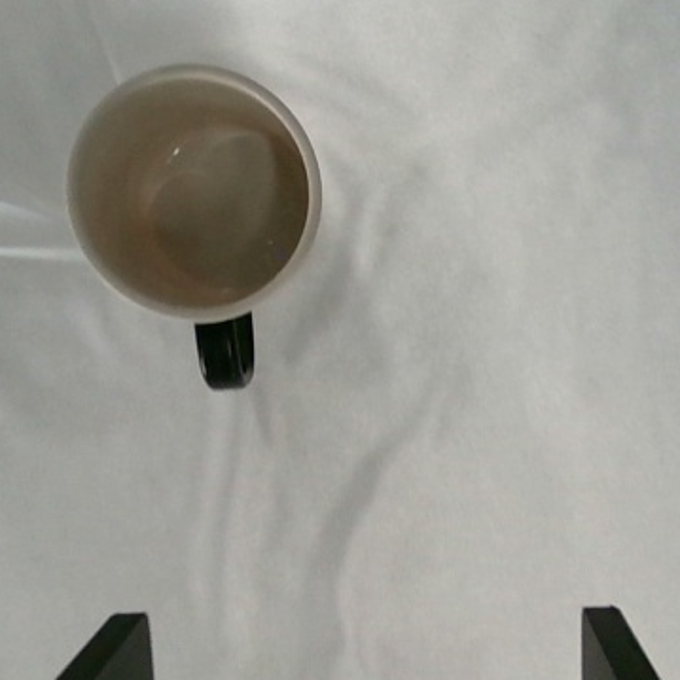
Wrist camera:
[request] Left or right of the gripper: the cup @ (192, 169)?
[reply] Left
[request] how much further forward from the fingertips to the cloth @ (584, 358)
[reply] 0.217 m
[request] From the gripper's perspective, how far above or below its aim is the cloth @ (584, 358)?
[reply] Up 0.032 m
[request] How far to the left or right of where the gripper is pointing is the cloth @ (584, 358)?
[reply] Right 0.098 m
